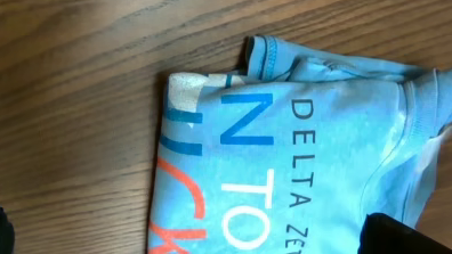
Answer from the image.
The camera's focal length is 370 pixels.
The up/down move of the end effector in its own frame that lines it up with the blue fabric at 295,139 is 6 centimetres down.
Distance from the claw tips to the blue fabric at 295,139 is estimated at 16 centimetres.
